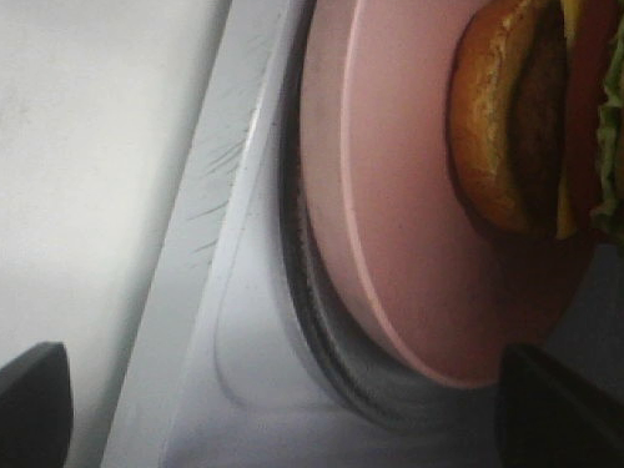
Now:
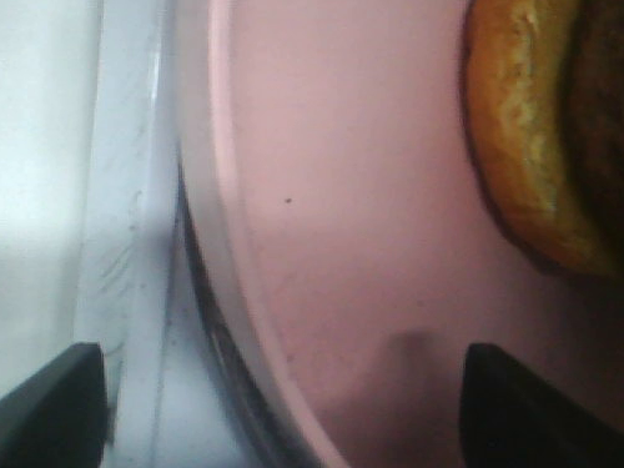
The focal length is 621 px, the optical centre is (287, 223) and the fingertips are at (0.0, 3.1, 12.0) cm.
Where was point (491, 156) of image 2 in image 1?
[461, 134]
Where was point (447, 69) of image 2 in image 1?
[442, 76]
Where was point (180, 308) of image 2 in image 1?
[258, 193]
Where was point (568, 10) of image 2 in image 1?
[523, 49]
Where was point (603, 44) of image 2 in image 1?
[541, 71]
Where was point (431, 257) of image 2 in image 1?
[412, 196]
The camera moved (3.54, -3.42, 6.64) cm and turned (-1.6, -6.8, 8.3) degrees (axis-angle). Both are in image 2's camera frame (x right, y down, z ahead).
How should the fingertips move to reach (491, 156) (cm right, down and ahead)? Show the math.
Match in image 1: (461, 134)
Lens distortion: small
Corrected for the turn = (461, 134) rotated by (1.6, 6.8, -8.3) degrees = (528, 81)
Parallax in y = 81 - 156 = -75 px
Pixels from centre = 81 - 223 = -142 px
Depth = (focal length · move down - pixels from centre · move ahead) / parallax = (621 · (-3.42) - (-142) · 6.64) / (-75) = (-2123.82 - (-942.88)) / (-75) = -1180.94 / (-75) = 15.7 cm
Right of the camera = (x - centre x) · depth / focal length = (491 - 287) · 15.7 / 621 = 5.2 cm
Down from the camera = (y - centre y) · depth / focal length = (156 - 223) · 15.7 / 621 = -1.7 cm
From the fingertips = (right, down, depth) - fingertips = (5.2, -1.7, 15.7) - (0.0, 3.1, 12.0) = (5.2, -4.8, 3.7) cm
Between the fingers? no
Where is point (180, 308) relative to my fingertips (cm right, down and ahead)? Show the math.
Match in image 1: (258, 193)
Lens distortion: small
Corrected for the turn = (258, 193) rotated by (1.6, 6.8, -8.3) degrees = (326, 175)
Parallax in x = 326 - 180 = 146 px
Pixels from centre = 326 - 287 = 39 px
Depth = (focal length · move right - pixels from centre · move ahead) / parallax = (621 · 3.54 - 39 · 6.64) / 146 = (2198.34 - 258.96) / 146 = 1939.38 / 146 = 13.3 cm
Right of the camera = (x - centre x) · depth / focal length = (180 - 287) · 13.3 / 621 = -2.3 cm
Down from the camera = (y - centre y) · depth / focal length = (308 - 223) · 13.3 / 621 = 1.8 cm
From the fingertips = (right, down, depth) - fingertips = (-2.3, 1.8, 13.3) - (0.0, 3.1, 12.0) = (-2.3, -1.3, 1.3) cm
Between the fingers? no
